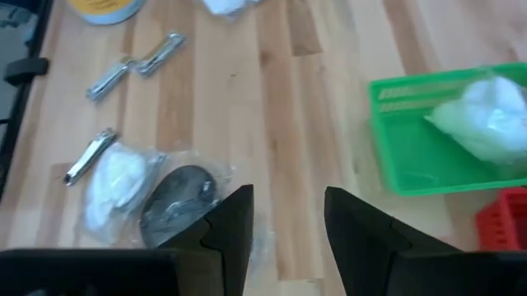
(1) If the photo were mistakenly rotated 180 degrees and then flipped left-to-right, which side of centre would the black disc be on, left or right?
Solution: left
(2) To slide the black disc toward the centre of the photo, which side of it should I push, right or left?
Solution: left
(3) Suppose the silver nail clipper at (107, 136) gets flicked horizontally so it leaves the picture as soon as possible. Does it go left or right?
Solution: left
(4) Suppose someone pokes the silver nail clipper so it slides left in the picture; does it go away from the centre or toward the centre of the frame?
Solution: away from the centre
